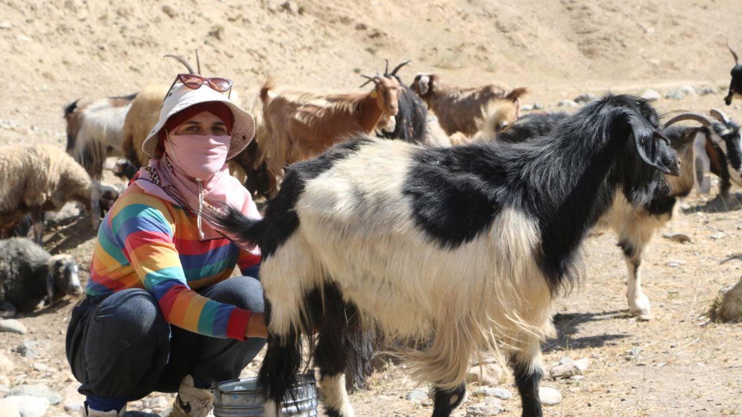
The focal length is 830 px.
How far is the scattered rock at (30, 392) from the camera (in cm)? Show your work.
Opposite edges: (10, 389), (61, 398)
Real size ≈ 31.4 cm
Size in the image = √((61 - 10)² + (398 - 389)²) = 52 px
Distance from the camera = focal length · real size / size in the image = 830 · 31.4 / 52 = 501.2 cm
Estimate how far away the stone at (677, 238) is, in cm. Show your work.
Opposite edges: (662, 234), (692, 240)
Real size ≈ 28.3 cm
Size in the image = √((692 - 662)² + (240 - 234)²) = 31 px
Distance from the camera = focal length · real size / size in the image = 830 · 28.3 / 31 = 757.7 cm
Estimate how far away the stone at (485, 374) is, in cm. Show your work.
Opposite edges: (467, 374), (504, 374)
Real size ≈ 20.1 cm
Size in the image = 504 - 467 = 37 px
Distance from the camera = focal length · real size / size in the image = 830 · 20.1 / 37 = 450.9 cm
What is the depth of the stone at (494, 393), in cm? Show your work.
Opposite edges: (474, 390), (512, 396)
Real size ≈ 19.4 cm
Size in the image = √((512 - 474)² + (396 - 390)²) = 38 px
Distance from the camera = focal length · real size / size in the image = 830 · 19.4 / 38 = 423.7 cm
